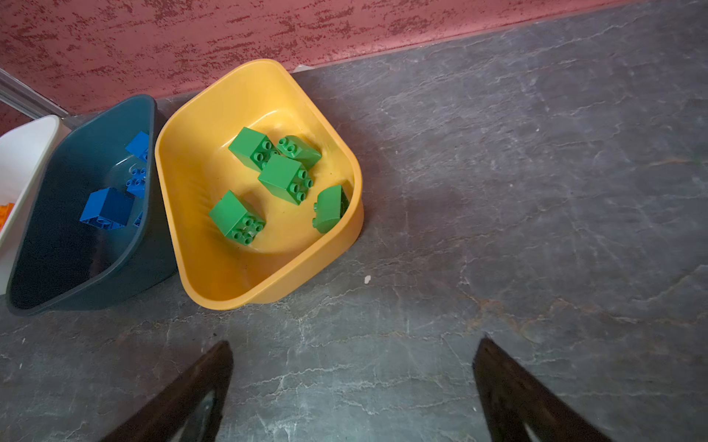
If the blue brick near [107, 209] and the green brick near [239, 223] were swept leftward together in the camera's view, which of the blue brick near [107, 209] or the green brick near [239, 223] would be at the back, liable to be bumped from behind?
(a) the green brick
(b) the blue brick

a

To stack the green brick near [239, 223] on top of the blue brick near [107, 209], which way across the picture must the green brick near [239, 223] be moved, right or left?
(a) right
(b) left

b

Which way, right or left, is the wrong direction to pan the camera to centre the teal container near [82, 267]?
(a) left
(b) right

b

